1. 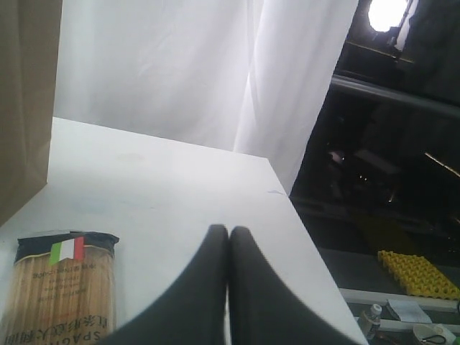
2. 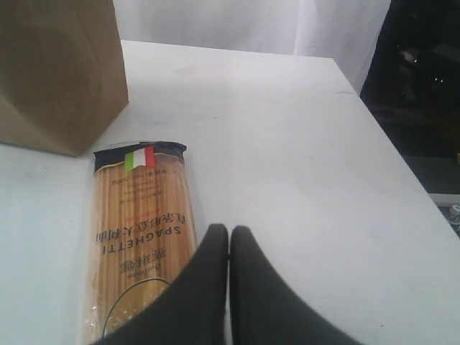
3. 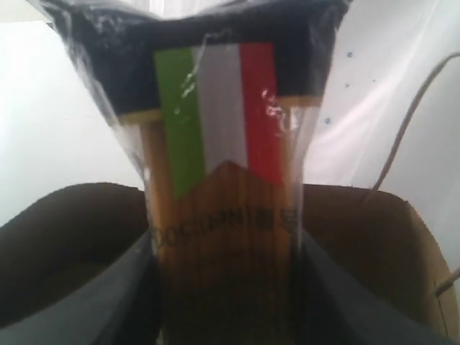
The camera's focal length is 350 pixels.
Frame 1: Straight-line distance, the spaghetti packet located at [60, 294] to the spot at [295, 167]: 689 mm.
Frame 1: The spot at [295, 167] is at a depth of 915 mm.
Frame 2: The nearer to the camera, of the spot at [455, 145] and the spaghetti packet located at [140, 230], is the spaghetti packet located at [140, 230].
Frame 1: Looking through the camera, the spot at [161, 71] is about 770 mm away.
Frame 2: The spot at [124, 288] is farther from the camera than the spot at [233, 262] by 149 mm.
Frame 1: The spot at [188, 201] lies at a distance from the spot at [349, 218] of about 1871 mm.
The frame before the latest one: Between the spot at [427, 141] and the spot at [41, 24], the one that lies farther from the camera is the spot at [427, 141].
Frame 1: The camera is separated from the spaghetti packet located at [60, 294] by 310 mm.
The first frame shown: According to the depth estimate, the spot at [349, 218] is 2219 mm from the camera.
